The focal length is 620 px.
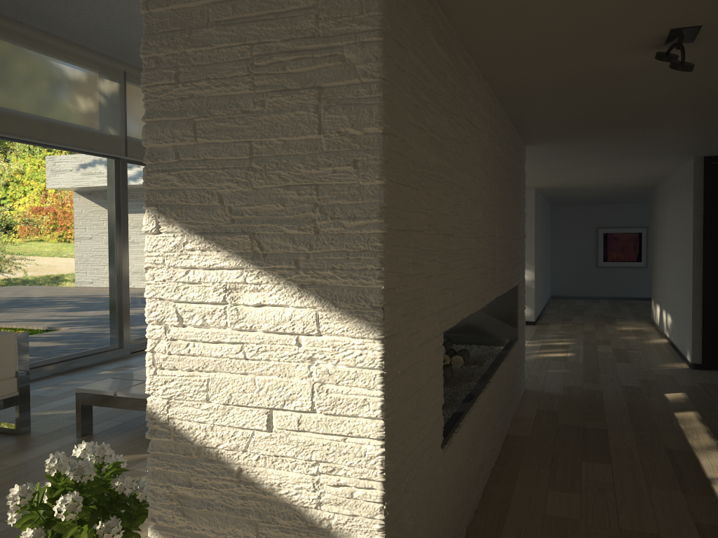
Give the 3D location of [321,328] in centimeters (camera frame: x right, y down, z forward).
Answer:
(-9, 17, 154)

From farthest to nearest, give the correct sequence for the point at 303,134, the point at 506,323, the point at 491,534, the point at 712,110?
the point at 506,323
the point at 712,110
the point at 491,534
the point at 303,134

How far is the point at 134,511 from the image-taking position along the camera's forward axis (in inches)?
80.1

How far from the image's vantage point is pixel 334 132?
1507mm

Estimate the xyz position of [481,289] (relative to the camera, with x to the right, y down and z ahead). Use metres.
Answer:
(0.56, 0.13, 2.83)

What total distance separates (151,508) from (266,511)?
1.17 feet

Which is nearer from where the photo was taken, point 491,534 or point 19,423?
point 491,534

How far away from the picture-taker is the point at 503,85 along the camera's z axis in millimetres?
3039

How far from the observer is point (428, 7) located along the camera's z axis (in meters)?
1.88

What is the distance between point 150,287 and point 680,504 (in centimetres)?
251

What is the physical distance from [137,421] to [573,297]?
10.6 m

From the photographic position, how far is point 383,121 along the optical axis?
147 cm

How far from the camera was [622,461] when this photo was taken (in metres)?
3.35

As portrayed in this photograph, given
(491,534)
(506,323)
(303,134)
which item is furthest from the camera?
(506,323)

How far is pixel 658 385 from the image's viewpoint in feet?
16.7

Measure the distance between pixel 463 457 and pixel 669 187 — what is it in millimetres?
6070

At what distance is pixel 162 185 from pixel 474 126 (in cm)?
144

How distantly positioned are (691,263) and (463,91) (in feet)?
14.2

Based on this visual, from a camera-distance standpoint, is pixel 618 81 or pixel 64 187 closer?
pixel 618 81

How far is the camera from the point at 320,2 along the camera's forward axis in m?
1.51

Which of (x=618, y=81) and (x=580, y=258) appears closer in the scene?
(x=618, y=81)

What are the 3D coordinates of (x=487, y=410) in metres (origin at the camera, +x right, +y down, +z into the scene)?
(0.63, 0.73, 3.05)

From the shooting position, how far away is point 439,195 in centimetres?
205
